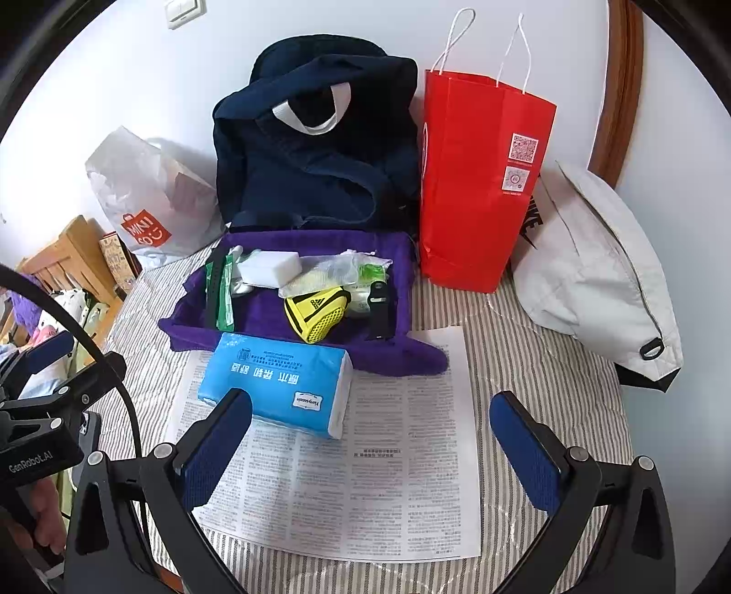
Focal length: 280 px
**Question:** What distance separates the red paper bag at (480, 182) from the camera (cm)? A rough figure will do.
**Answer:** About 26 centimeters.

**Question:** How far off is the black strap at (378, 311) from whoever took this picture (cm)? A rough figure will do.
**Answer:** About 34 centimeters.

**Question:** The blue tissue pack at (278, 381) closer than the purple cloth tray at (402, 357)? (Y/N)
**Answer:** Y.

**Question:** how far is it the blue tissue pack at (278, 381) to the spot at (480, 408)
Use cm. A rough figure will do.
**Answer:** About 22 centimeters.

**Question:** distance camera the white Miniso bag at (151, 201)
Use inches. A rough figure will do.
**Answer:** About 14 inches.

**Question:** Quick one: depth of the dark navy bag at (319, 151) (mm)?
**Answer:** About 373 millimeters.

